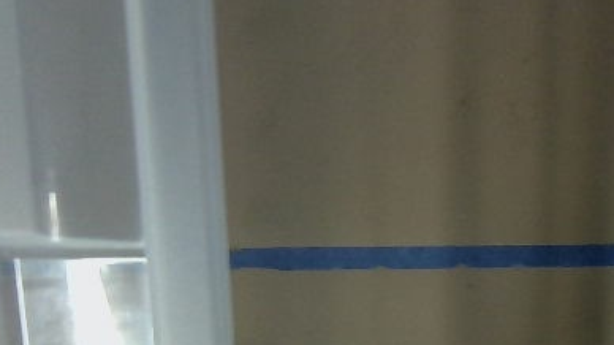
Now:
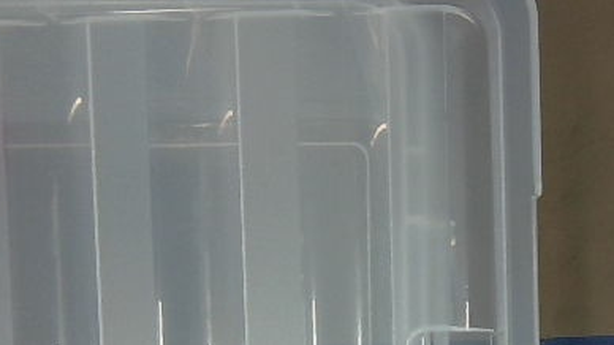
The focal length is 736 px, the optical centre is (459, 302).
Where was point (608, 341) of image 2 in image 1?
[330, 255]
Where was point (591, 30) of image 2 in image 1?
out of view
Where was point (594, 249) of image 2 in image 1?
[305, 111]
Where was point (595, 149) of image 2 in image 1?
out of view
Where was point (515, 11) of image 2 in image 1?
out of view
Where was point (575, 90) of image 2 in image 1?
out of view
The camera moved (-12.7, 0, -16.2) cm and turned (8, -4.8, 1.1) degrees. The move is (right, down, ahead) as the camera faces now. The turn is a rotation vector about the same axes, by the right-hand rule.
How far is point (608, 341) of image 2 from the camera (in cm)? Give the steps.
In image 1: (330, 255)
Lens distortion: small
Without the rotation = (330, 255) rotated by (-8, 4.8, -1.1) degrees = (393, 360)
Parallax in x = 393 - 608 = -215 px
Pixels from centre = 393 - 459 = -66 px
Depth = (focal length · move right - pixels from centre · move ahead) / parallax = (736 · (-12.7) - (-66) · (-16.2)) / (-215) = (-9347.2 - 1069.2) / (-215) = -10416.4 / (-215) = 48.4 cm
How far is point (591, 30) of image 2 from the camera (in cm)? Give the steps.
In image 1: out of view, so can't triangulate
Depth by eye ≈ 47.5 cm
